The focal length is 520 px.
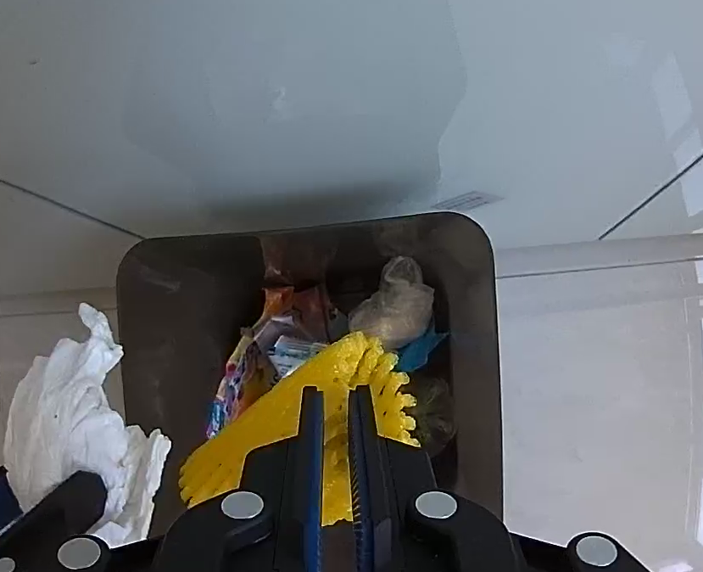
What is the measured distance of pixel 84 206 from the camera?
0.888 feet

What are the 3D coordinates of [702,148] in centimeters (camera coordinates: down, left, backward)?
(-7.3, -19.1, -23.0)

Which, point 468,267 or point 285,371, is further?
point 285,371

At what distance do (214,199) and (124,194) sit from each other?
0.166 ft

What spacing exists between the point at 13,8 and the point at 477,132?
0.182 m

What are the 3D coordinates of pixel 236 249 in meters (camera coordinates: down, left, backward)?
(-0.022, 0.069, -0.310)

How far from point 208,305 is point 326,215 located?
0.105 meters

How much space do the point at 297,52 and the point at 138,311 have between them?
0.172m

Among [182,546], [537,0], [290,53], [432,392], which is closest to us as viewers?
[182,546]

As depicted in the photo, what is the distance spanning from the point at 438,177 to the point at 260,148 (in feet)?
0.330

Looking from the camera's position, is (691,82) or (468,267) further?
(468,267)

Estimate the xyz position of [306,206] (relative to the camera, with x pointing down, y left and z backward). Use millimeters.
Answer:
(-47, 27, -309)

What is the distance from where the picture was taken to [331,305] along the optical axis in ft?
1.267

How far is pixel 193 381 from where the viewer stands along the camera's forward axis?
13.02 inches

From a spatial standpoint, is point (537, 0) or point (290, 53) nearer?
point (537, 0)

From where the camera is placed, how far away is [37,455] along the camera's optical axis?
0.439ft

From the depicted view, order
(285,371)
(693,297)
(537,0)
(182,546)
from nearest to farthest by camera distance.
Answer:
(182,546) < (537,0) < (285,371) < (693,297)

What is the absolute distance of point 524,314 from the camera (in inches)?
21.85

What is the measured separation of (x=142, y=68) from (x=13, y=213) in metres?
0.184

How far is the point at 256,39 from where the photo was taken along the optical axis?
0.452 ft

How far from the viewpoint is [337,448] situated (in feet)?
0.399

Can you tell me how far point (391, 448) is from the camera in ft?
0.299

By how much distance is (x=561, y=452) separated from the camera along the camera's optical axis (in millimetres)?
530
